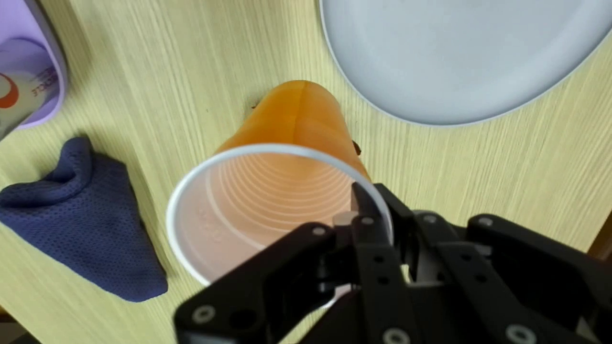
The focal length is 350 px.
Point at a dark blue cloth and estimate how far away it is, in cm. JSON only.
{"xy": [91, 224], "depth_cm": 38.8}
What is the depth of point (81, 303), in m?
0.568
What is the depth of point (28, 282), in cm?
53.6
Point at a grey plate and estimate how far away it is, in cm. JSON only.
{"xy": [468, 57], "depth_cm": 32.9}
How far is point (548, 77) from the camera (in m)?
0.338
